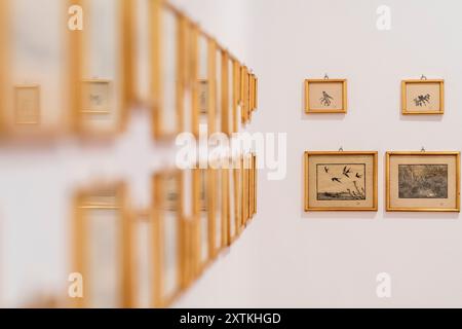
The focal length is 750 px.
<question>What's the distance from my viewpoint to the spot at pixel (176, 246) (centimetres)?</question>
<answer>206.3</answer>
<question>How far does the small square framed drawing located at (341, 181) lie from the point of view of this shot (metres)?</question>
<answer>3.531</answer>
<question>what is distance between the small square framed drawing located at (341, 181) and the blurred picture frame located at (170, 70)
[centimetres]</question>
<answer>172.9</answer>
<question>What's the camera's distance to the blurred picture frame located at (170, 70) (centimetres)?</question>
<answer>197.6</answer>
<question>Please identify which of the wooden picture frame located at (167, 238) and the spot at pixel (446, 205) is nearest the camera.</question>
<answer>wooden picture frame located at (167, 238)</answer>
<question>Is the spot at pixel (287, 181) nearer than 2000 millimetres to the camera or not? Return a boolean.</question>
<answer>False</answer>
